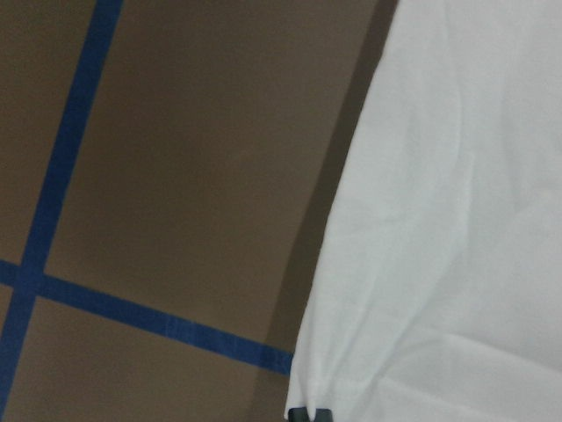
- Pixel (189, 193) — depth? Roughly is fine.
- Around 163 mm.
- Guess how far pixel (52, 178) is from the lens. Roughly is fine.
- Around 163 mm.
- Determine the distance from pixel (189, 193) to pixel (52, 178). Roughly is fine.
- Around 55 mm.
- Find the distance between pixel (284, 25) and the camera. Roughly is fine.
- Around 156 mm.
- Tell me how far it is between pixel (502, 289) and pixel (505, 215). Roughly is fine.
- Around 31 mm.
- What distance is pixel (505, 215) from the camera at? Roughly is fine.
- Around 165 mm.
